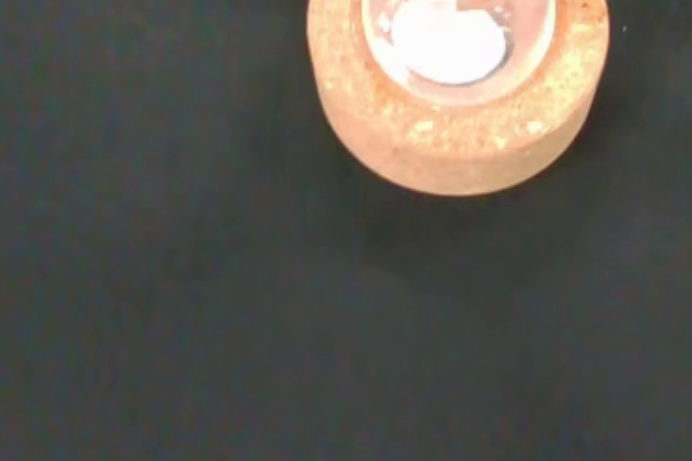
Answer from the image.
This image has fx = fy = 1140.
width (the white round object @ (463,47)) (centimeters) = 1.8
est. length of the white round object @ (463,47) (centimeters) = 2.9
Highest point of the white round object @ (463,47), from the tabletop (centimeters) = 4.2
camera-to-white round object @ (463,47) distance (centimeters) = 28.4
